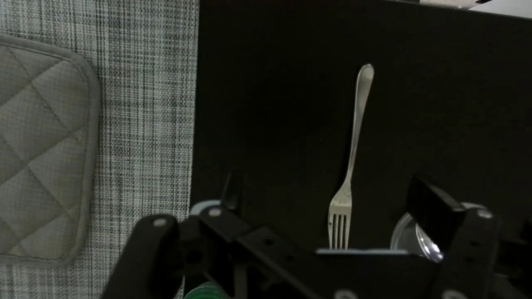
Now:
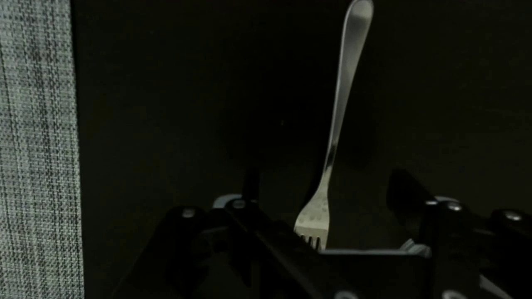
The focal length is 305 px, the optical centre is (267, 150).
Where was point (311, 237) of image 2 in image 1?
[340, 215]
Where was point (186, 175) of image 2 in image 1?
[259, 175]
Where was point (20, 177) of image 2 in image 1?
[154, 179]
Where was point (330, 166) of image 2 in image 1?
[352, 166]
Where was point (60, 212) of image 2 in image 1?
[176, 202]
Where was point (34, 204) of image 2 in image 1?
[160, 197]
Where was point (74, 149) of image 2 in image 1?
[189, 160]
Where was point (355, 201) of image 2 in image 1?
[368, 189]
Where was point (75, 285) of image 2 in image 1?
hidden
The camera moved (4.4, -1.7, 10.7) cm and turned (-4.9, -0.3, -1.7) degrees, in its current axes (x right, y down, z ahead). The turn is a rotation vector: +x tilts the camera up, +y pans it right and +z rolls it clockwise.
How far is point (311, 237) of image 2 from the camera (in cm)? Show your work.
Match in image 1: (340, 215)
Lens distortion: small
Without the rotation = (340, 215) rotated by (4.9, 0.3, 1.7) degrees = (339, 190)
Disparity in y = 190 − 237 = -47 px
Pixels from centre = 190 − 150 = 40 px
Depth = (focal length × move down − pixels from centre × move ahead) ÷ disparity = (305 × (-1.7) − 40 × 10.7) ÷ (-47) = (-518.5 − 428) ÷ (-47) = -946.5 ÷ (-47) = 20.1 cm
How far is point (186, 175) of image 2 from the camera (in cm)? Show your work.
Match in image 1: (259, 175)
Lens distortion: small
Without the rotation = (259, 175) rotated by (4.9, 0.3, 1.7) degrees = (260, 149)
Disparity in x = 260 − 186 = 74 px
Pixels from centre = 260 − 267 = -7 px
Depth = (focal length × move right − pixels from centre × move ahead) ÷ disparity = (305 × 4.4 − (-7) × 10.7) ÷ 74 = (1342 − (-74.9)) ÷ 74 = 1416.9 ÷ 74 = 19.1 cm
